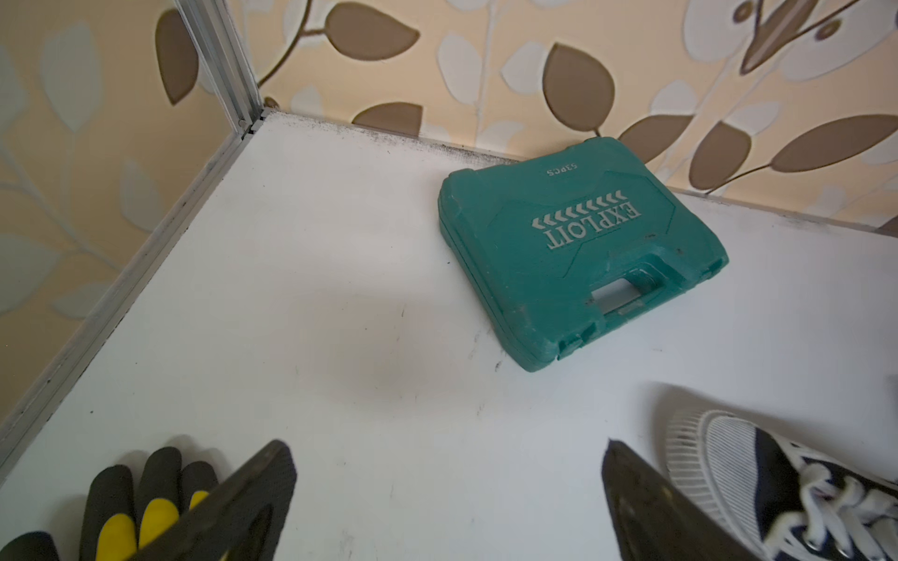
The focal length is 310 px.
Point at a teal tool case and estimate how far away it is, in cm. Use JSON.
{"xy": [578, 248], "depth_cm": 28.0}
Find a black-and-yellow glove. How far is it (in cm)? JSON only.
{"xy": [136, 501], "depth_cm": 18.6}
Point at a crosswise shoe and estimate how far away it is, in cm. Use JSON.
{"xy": [728, 461], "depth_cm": 21.8}
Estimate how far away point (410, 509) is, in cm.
21.3
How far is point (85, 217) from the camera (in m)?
0.270
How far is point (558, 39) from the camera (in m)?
0.338
